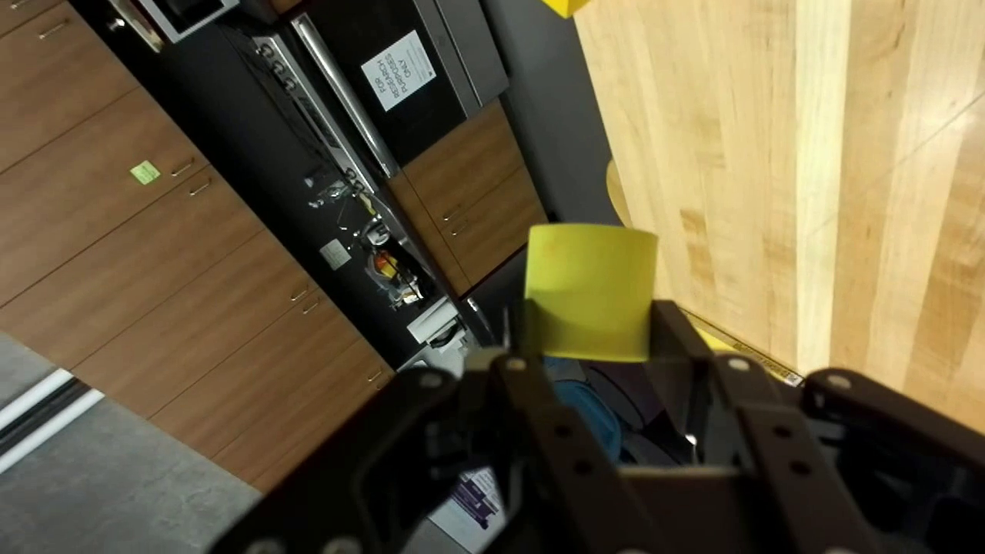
- width (the yellow block at x=589, y=260): 3.6 cm
- lens-to-yellow block at x=589, y=260 distance: 15.6 cm
